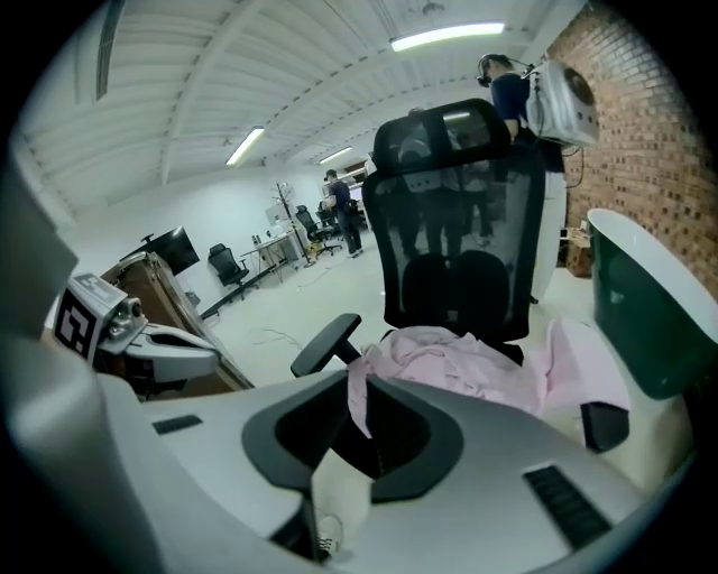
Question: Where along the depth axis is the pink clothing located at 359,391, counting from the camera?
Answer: Around 41.5 centimetres

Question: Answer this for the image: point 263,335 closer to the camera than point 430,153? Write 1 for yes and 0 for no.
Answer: 0

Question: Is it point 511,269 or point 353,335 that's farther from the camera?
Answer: Point 353,335

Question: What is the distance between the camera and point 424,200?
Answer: Around 42.5 centimetres

